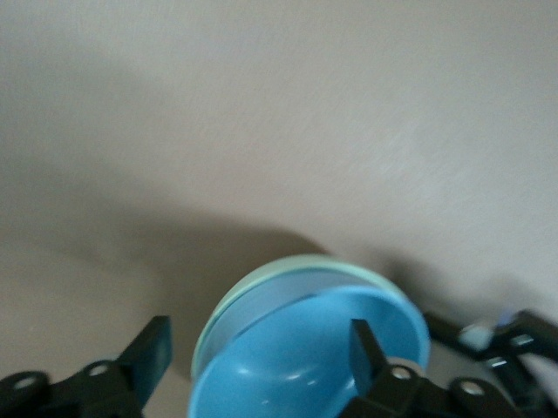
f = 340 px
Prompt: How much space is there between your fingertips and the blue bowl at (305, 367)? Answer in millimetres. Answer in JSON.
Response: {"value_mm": 85}

